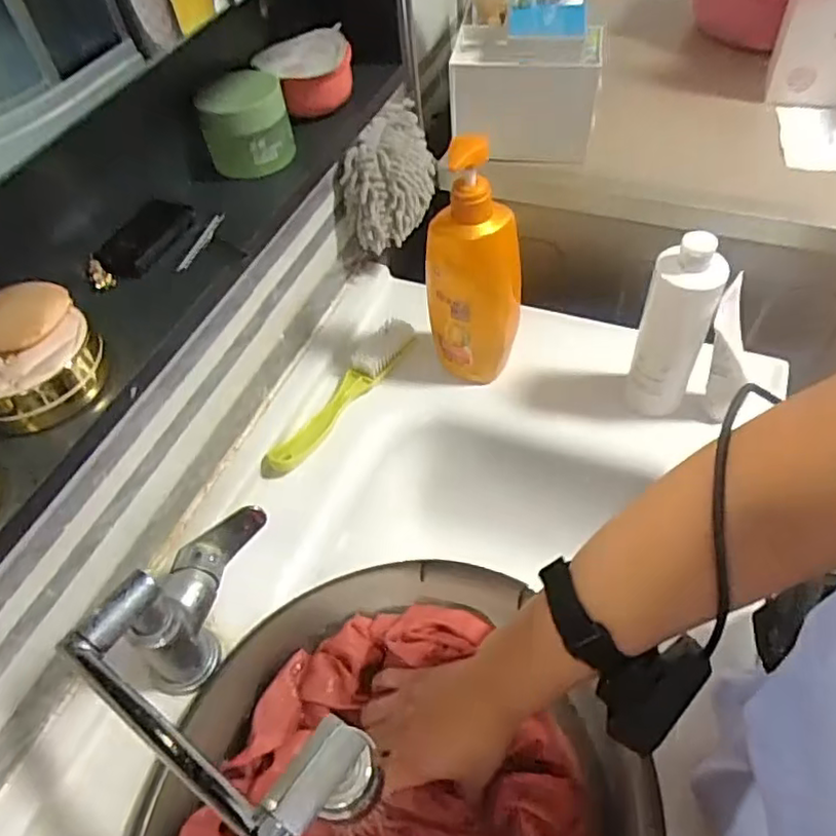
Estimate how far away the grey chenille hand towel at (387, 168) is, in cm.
73.5
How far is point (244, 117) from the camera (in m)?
0.45
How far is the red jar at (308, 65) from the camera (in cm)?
51.4
